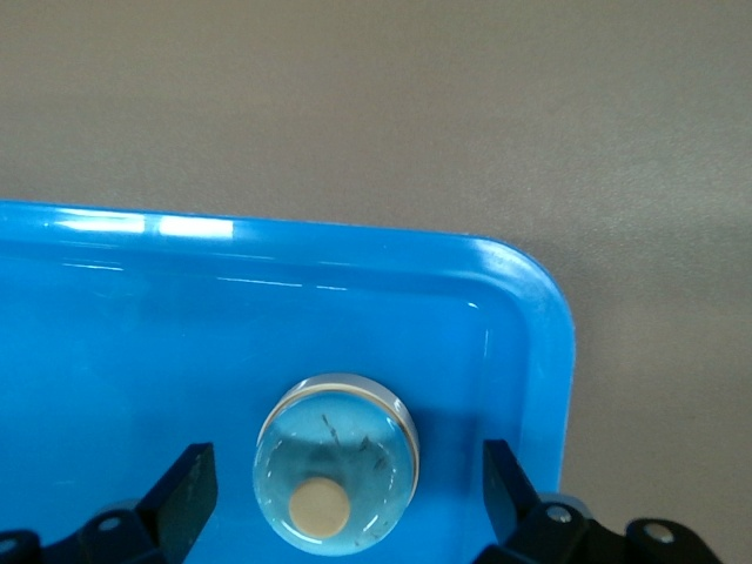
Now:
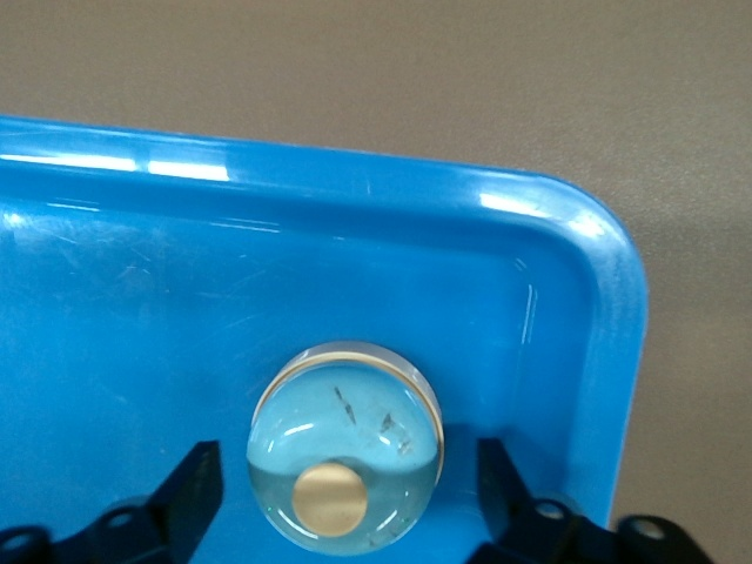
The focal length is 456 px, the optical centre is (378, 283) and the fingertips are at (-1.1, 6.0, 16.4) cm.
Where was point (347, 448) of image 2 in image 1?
[333, 465]
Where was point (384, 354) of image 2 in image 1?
[365, 383]
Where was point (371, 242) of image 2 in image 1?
[353, 290]
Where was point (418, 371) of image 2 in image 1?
[396, 397]
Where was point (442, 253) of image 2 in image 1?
[410, 296]
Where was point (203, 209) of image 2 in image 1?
[211, 268]
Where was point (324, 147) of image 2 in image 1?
[308, 220]
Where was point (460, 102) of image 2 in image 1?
[422, 170]
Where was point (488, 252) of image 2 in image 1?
[448, 294]
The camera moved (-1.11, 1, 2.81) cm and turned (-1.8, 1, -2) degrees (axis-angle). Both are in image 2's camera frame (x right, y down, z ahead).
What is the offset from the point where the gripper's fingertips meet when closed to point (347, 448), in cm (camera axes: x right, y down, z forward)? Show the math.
Same point in image 1: (333, 465)
Lens distortion: small
Corrected for the turn = (333, 465) rotated by (1.8, -1, 2) degrees = (320, 447)
Disparity in x = 320 - 347 = -27 px
Pixels from centre = 320 - 378 = -58 px
Depth = (focal length × move right - pixels from centre × move ahead) / disparity = (456 × (-1.11) - (-58) × 2.81) / (-27) = (-506.16 - (-162.98)) / (-27) = -343.18 / (-27) = 12.7 cm
Right of the camera = (x - centre x) × depth / focal length = (347 - 378) × 12.7 / 456 = -0.9 cm
Down from the camera = (y - centre y) × depth / focal length = (448 - 283) × 12.7 / 456 = 4.6 cm
Offset = (right, down, depth) - fingertips = (-0.9, 4.6, 12.7) - (-1.1, 6.0, 16.4) = (0.2, -1.4, -3.7) cm
Between the fingers? maybe
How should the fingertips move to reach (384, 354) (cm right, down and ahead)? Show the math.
Same point in image 1: (365, 383)
Lens distortion: small
Corrected for the turn = (365, 383) rotated by (1.8, -1, 2) degrees = (354, 368)
Disparity in x = 354 - 384 = -30 px
Pixels from centre = 354 - 378 = -24 px
Depth = (focal length × move right - pixels from centre × move ahead) / disparity = (456 × (-1.11) - (-24) × 2.81) / (-30) = (-506.16 - (-67.44)) / (-30) = -438.72 / (-30) = 14.6 cm
Right of the camera = (x - centre x) × depth / focal length = (384 - 378) × 14.6 / 456 = 0.2 cm
Down from the camera = (y - centre y) × depth / focal length = (354 - 283) × 14.6 / 456 = 2.3 cm
Offset = (right, down, depth) - fingertips = (0.2, 2.3, 14.6) - (-1.1, 6.0, 16.4) = (1.3, -3.7, -1.8) cm
Between the fingers? no
